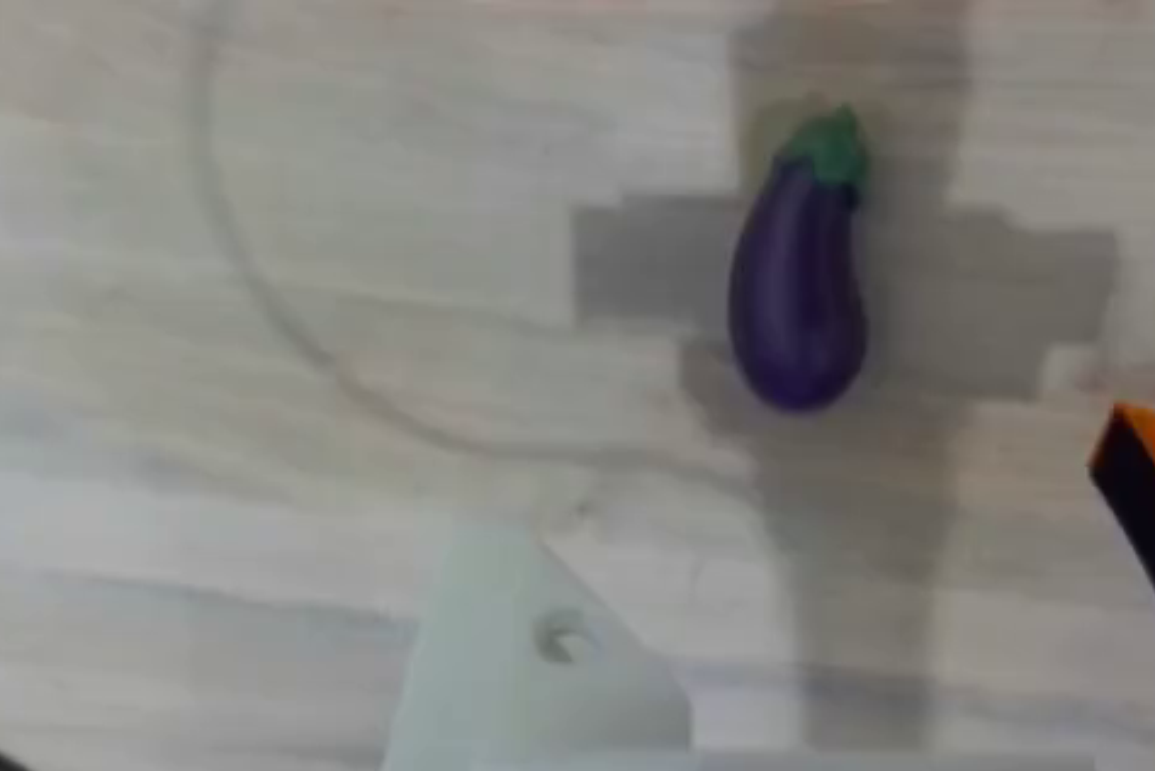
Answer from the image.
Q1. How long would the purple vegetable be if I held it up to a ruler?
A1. close to 8.8 centimeters

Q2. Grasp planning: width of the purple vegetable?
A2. I'd estimate 3.8 centimeters.

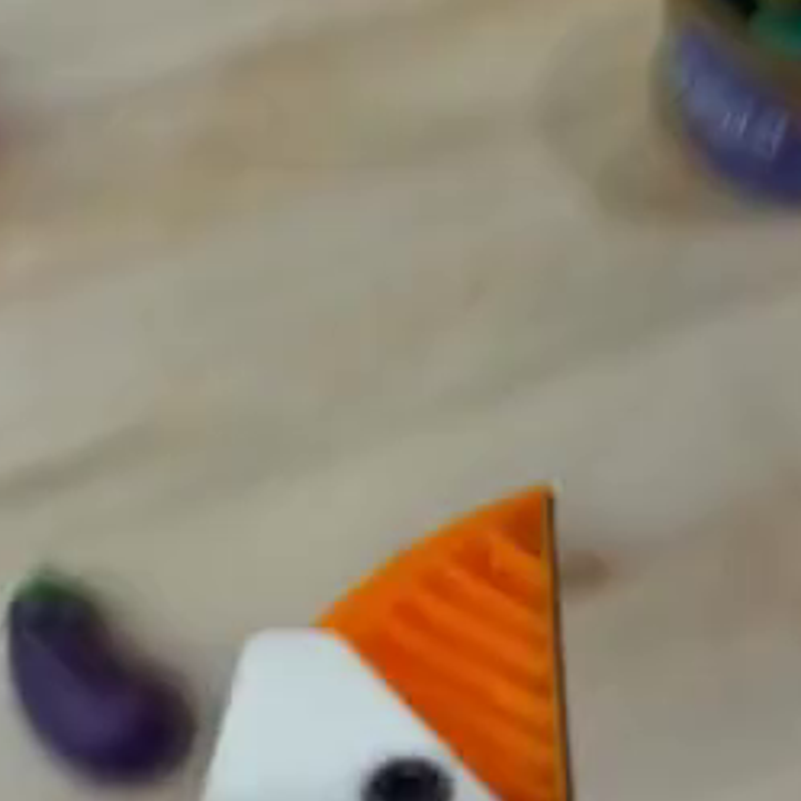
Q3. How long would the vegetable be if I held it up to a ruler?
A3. close to 8.4 centimeters

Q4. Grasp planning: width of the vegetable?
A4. I'd estimate 4.6 centimeters.

